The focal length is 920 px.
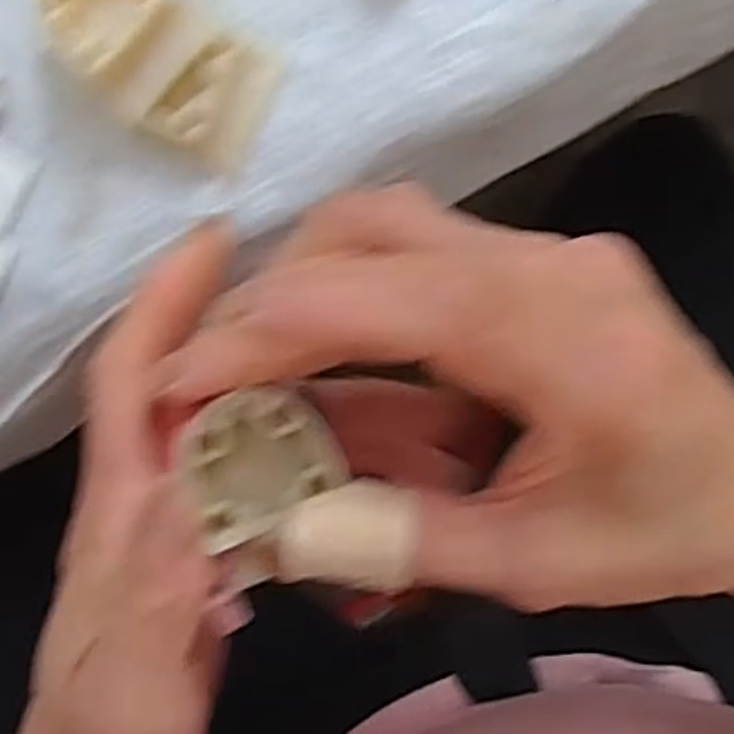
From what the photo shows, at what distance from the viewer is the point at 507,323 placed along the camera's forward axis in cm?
15.1

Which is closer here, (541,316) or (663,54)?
(541,316)

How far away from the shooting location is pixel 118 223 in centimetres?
27.4

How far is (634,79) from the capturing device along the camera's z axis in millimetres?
319

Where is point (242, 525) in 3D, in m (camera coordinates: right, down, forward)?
(-0.026, 0.033, 0.187)

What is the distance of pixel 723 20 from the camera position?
0.30 meters

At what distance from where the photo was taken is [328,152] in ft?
0.89

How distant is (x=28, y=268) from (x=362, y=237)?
0.13 metres

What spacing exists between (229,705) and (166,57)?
10.82 inches

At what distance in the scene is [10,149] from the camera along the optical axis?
269 mm

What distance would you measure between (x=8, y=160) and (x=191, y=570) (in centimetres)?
15.4

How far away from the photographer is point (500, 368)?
152 mm

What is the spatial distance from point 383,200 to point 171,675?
106 mm

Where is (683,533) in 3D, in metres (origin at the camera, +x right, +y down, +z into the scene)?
(0.059, 0.032, 0.178)

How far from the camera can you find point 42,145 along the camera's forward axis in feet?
0.88

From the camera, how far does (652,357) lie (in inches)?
6.24

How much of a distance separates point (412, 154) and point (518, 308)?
0.14 m

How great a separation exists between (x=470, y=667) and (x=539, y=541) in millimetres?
202

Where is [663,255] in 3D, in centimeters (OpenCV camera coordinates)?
(17.9, -6.7, 58.0)
